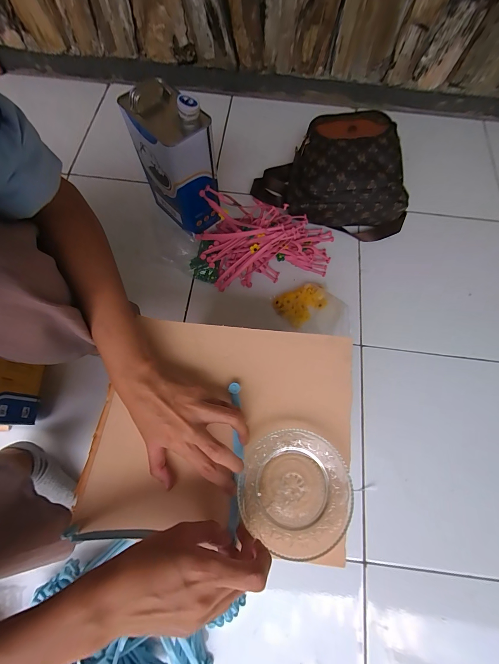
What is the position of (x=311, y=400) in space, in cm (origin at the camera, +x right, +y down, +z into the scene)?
(7.5, 8.3, 33.1)

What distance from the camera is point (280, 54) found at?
75.9cm

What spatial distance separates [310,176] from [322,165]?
0.104 ft

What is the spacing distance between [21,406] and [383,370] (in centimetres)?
70.2

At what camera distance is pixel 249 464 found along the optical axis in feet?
0.96

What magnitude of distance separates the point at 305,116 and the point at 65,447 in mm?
1085

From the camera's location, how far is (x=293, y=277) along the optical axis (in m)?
0.65

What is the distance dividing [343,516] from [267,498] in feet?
0.26

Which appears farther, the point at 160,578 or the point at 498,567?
the point at 498,567

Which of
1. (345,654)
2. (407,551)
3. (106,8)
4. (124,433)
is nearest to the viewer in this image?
(124,433)

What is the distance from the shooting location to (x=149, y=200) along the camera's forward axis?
725mm

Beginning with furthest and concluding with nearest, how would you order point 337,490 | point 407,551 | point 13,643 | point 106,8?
1. point 106,8
2. point 407,551
3. point 337,490
4. point 13,643

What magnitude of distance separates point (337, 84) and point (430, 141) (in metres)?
0.39

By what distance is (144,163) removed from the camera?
0.58 m

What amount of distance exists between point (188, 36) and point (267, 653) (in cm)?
136.0

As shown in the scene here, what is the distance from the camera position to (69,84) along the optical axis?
0.84m

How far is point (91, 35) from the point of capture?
748mm

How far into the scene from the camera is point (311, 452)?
30.0 cm

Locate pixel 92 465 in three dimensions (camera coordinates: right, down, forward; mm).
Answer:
(-170, 144, 295)

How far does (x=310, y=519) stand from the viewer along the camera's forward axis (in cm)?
28.1

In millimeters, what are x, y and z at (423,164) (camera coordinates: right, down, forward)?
(654, -632, 1030)

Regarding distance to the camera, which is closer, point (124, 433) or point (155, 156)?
point (124, 433)

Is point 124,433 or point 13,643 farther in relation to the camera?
point 124,433
